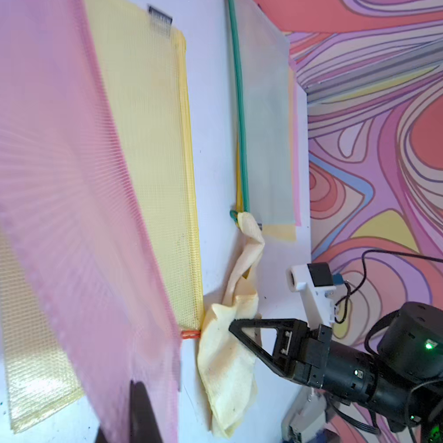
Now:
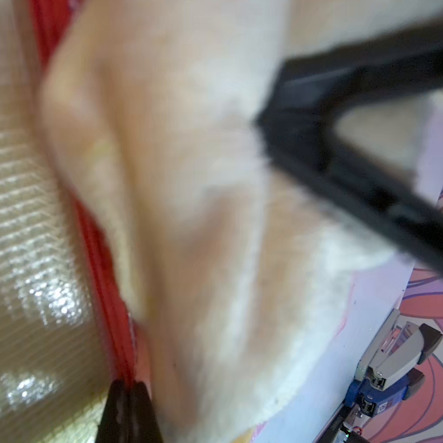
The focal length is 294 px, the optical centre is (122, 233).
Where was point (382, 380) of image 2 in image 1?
[299, 435]
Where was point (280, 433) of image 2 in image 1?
out of view
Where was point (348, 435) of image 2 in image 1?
out of view
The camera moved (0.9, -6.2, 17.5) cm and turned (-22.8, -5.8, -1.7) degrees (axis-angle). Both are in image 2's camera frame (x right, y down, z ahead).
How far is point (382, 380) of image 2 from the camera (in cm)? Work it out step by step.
Match in image 1: (299, 435)
Lens distortion: small, but non-square pixels can throw off triangulation
Depth ≈ 38.8 cm
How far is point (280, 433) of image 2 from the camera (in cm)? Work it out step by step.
Match in image 1: out of view, so can't triangulate
Depth ≈ 25.5 cm
